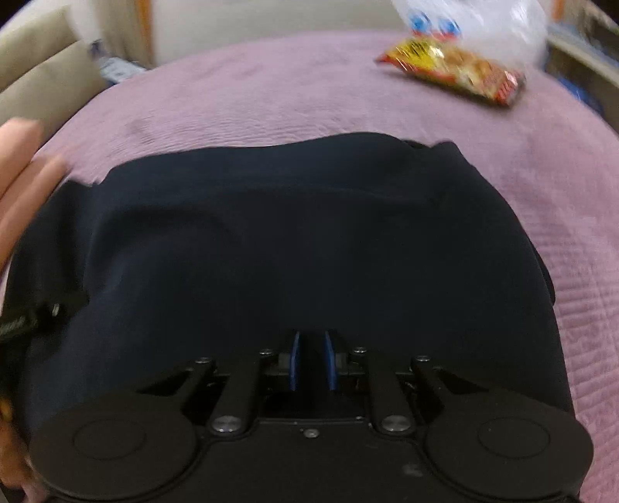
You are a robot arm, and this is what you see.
Verify: the bed cover @ [271, 100] has smaller depth from the camera than pixel [367, 171]. Reply YES or NO.

NO

Along the viewing direction, how far away is the snack bag @ [456, 73] (inches)?

I'd estimate 12.9 in.

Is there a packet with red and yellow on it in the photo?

Yes, there is a red and yellow packet.

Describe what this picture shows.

A dark piece of fabric lies on a pink bed cover in front of a black gripper, with a colourful snack packet and a whitish plastic bag farther back.

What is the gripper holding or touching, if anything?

Nothing that can be clearly seen

